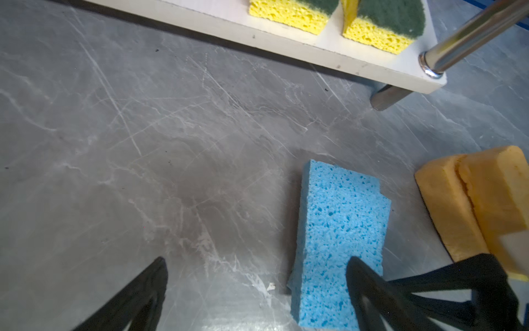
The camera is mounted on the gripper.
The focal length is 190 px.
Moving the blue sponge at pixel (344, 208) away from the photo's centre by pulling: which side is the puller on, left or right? right
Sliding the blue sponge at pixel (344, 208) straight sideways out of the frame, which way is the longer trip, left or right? left
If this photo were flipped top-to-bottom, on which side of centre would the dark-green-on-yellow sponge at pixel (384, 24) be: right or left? right
